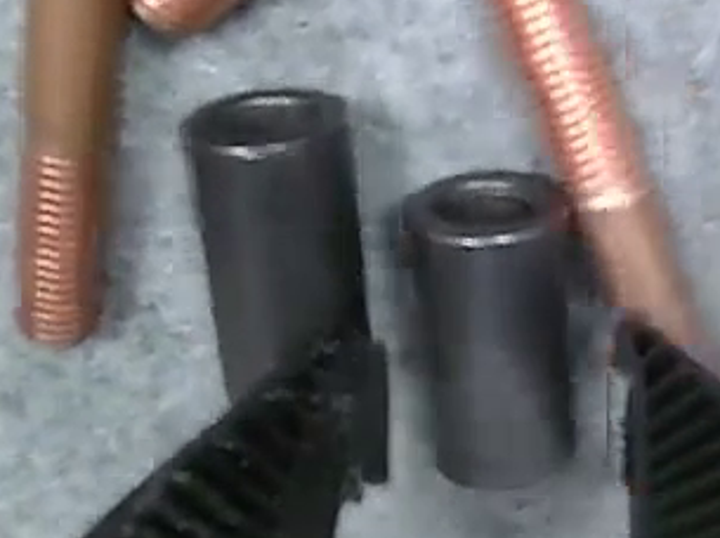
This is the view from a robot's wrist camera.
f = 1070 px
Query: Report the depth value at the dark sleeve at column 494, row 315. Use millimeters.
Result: 113 millimeters
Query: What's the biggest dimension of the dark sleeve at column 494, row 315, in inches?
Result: 1.5 inches
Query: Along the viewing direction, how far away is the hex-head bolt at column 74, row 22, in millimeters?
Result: 106 millimeters
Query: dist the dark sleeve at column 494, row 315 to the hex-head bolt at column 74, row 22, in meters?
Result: 0.052 meters
